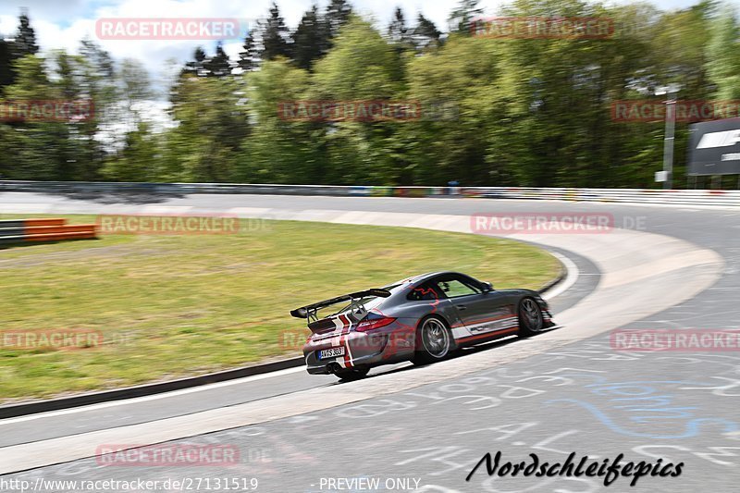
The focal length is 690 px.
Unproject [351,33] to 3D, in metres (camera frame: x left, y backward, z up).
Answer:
(1.65, -59.69, 18.52)

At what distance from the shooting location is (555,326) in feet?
38.1

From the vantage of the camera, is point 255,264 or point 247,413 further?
point 255,264

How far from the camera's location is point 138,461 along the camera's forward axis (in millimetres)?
5770

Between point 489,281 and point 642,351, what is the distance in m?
8.79

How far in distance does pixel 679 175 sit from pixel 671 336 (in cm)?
4772

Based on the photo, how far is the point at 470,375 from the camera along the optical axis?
26.4 ft

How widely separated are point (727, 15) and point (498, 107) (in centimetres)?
1837

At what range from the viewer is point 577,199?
37.8m

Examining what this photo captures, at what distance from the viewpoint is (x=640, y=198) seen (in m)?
34.8

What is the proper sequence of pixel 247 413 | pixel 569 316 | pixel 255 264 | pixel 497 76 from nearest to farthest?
pixel 247 413
pixel 569 316
pixel 255 264
pixel 497 76

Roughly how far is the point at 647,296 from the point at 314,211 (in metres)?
24.2

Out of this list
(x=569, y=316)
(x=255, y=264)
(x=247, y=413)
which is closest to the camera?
(x=247, y=413)

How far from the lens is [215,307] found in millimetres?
15062

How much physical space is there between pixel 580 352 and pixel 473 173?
48.8 meters

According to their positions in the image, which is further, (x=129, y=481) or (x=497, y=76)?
(x=497, y=76)

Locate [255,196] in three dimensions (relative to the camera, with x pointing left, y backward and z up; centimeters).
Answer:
(706, -4241, 309)

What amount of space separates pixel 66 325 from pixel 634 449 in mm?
11392

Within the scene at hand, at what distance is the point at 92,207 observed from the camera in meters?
38.2

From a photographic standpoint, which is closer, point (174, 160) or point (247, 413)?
point (247, 413)

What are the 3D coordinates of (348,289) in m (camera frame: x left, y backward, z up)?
(0.53, -16.88, -1.05)

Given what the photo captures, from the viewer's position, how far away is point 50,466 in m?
5.88

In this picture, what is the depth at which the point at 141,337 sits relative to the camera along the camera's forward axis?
12.4m
